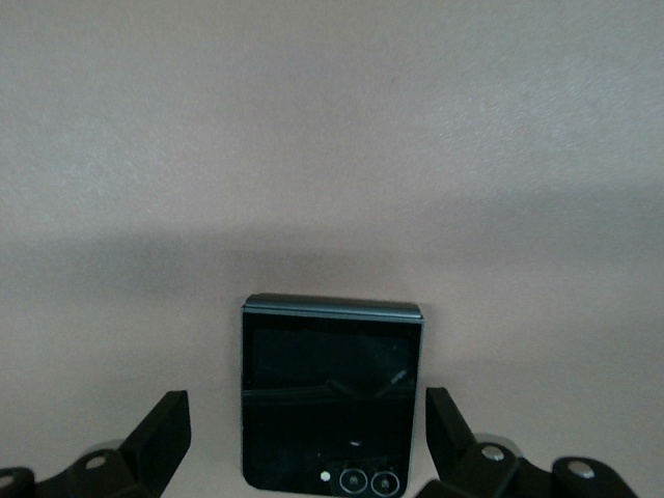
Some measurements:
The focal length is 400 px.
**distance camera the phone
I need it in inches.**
~6.4 inches

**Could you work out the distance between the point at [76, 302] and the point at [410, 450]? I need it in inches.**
~6.2 inches

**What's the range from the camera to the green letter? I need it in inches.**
not found

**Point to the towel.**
not in this picture

